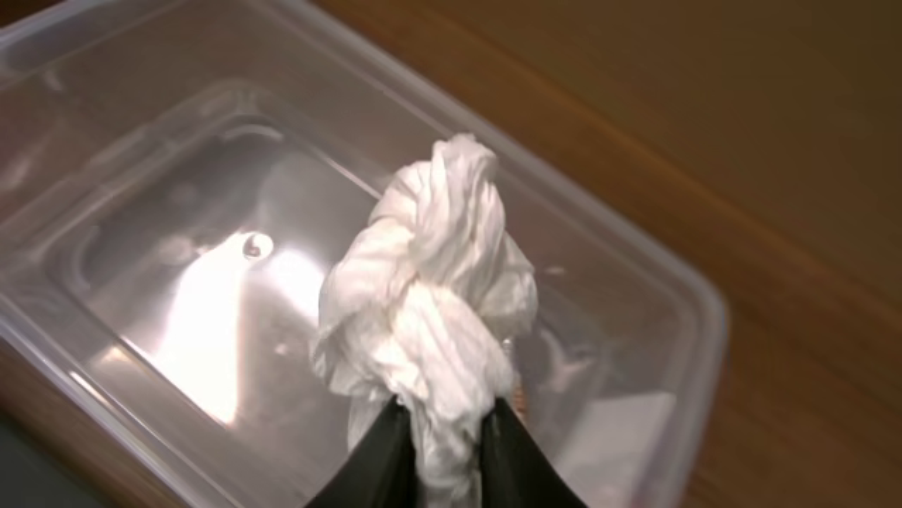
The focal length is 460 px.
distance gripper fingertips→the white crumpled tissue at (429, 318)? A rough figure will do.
About 2 cm
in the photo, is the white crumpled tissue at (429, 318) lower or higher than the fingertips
Higher
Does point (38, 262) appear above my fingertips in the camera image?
Yes
